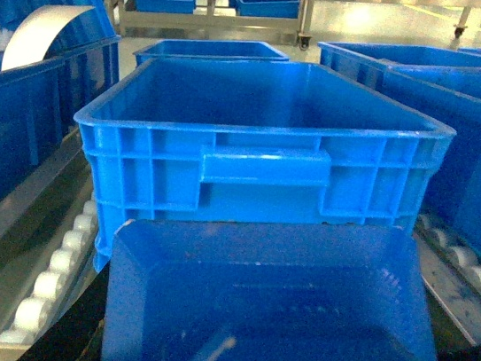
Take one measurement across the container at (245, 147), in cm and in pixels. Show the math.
True span ≈ 30.4 cm
Edges: (88, 160), (453, 132)
Span in the image = √((453 - 88)² + (160 - 132)²) = 366 px
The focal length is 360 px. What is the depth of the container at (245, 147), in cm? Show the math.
Depth = focal length × true span / span in the image = 360 × 30.4 / 366 = 29.9 cm
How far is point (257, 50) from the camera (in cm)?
107.0
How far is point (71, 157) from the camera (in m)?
0.594
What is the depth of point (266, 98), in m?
0.700
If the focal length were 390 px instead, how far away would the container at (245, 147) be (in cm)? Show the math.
Depth = focal length × true span / span in the image = 390 × 30.4 / 366 = 32.4 cm
